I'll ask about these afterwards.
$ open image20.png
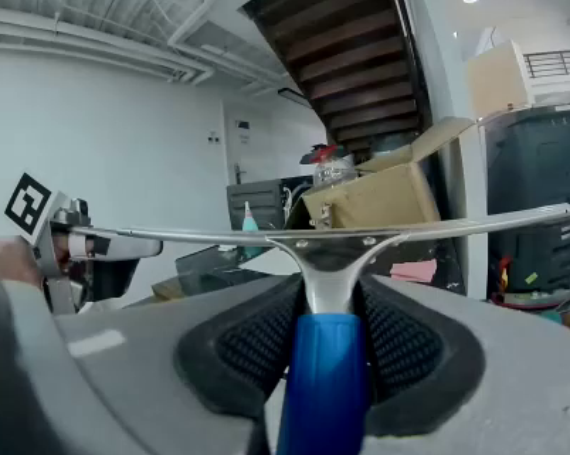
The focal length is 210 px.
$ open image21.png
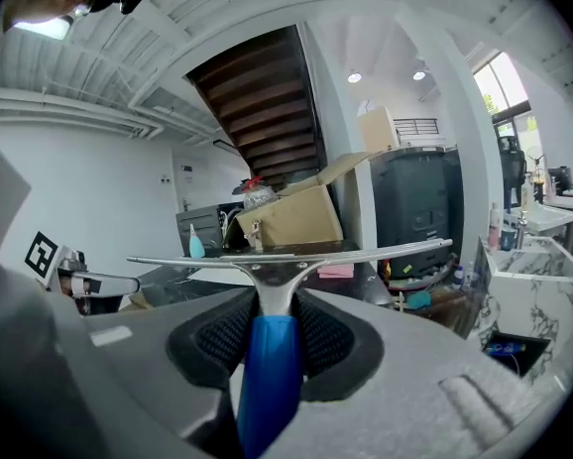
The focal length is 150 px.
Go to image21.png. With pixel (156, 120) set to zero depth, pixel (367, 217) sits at -45.3 centimetres.
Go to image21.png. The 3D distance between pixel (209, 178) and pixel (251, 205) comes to 271.2 centimetres.
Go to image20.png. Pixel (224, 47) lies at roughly 183.8 centimetres from the camera.
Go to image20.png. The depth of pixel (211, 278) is 73.3 centimetres.
